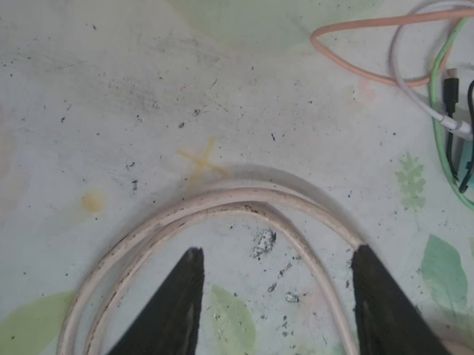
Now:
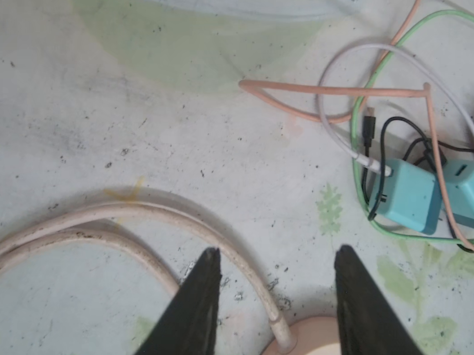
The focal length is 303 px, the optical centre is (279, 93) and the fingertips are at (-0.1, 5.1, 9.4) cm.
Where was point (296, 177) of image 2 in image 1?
[372, 144]
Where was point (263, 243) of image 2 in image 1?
[340, 214]
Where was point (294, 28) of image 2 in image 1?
out of view
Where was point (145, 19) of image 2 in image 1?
out of view
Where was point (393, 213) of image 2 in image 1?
out of view
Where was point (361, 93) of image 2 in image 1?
[438, 55]
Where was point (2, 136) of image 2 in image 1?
[85, 95]
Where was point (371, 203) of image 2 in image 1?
[460, 174]
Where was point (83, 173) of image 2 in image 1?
[157, 133]
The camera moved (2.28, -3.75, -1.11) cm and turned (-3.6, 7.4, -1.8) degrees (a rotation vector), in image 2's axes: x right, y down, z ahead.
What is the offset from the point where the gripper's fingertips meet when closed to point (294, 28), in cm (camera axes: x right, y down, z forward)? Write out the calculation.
Same point in image 1: out of view, so can't triangulate
Depth: about 23.7 cm
Right of the camera: about 1.2 cm
Down from the camera: about -4.7 cm
From the fingertips = (right, down, depth) - fingertips = (1.2, -4.7, 23.7) - (-0.1, 5.1, 9.4) = (1.3, -9.8, 14.3) cm
Between the fingers? no
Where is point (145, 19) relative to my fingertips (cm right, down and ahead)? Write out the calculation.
Same point in image 1: out of view, so can't triangulate
Depth: about 20.6 cm
Right of the camera: about -9.1 cm
Down from the camera: about -4.7 cm
From the fingertips = (right, down, depth) - fingertips = (-9.1, -4.7, 20.6) - (-0.1, 5.1, 9.4) = (-9.0, -9.8, 11.2) cm
Between the fingers? no
